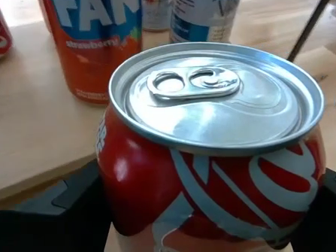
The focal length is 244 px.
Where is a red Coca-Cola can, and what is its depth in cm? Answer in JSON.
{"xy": [214, 132], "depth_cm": 6.6}
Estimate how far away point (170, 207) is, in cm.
6.2
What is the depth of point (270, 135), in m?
0.07
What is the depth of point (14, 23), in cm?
34.8
